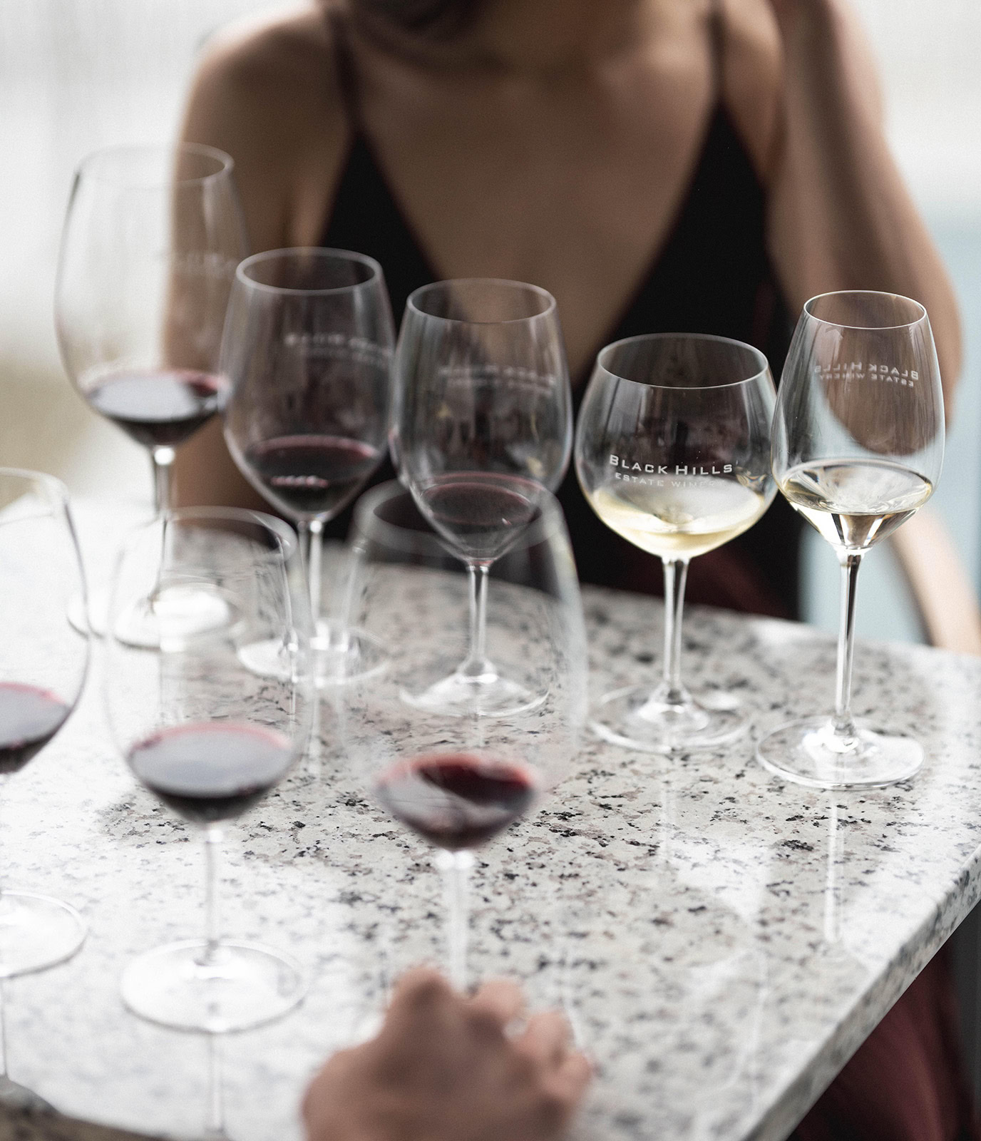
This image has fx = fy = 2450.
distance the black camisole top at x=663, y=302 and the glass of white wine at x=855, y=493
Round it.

53 cm.

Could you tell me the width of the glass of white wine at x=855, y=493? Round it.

7 cm.

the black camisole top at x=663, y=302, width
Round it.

35 cm.

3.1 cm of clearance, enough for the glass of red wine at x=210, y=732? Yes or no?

No.

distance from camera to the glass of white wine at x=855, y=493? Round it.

109 cm.

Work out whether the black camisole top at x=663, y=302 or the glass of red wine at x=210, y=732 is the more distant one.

The black camisole top.

